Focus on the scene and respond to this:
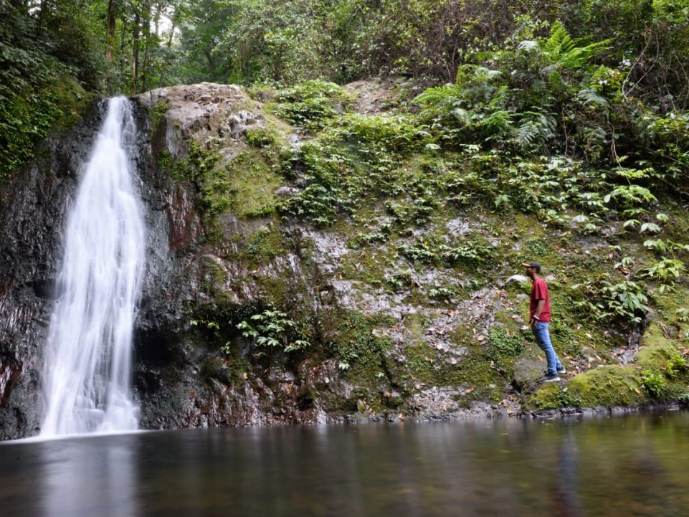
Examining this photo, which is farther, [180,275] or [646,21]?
[646,21]

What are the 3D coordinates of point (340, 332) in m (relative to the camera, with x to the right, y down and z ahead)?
(-0.06, 1.19, 7.67)

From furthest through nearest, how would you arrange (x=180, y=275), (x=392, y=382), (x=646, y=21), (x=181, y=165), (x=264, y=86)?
(x=264, y=86) → (x=646, y=21) → (x=181, y=165) → (x=180, y=275) → (x=392, y=382)

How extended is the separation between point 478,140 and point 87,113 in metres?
9.14

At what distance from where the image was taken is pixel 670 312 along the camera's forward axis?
25.7 ft

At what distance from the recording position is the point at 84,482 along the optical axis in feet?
11.4

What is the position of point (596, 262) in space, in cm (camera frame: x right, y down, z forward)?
(448, 6, 868)

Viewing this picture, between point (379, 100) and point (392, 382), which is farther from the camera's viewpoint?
point (379, 100)

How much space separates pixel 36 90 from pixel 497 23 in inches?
484

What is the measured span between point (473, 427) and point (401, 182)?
19.0ft

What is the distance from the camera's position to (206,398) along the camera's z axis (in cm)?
728

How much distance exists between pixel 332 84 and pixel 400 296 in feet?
26.0

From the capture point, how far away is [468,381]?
7.09 m

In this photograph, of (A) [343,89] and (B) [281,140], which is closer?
(B) [281,140]

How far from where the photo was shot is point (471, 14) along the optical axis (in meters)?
14.2

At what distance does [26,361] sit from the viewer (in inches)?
287

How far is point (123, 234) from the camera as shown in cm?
925

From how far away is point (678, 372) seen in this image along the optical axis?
22.5 ft

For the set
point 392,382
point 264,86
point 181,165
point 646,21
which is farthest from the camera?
point 264,86

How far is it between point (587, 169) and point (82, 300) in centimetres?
1054

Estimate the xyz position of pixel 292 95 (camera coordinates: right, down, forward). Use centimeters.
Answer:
(-143, -444, 1296)

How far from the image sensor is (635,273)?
8.48m

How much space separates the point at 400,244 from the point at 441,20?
8841 mm
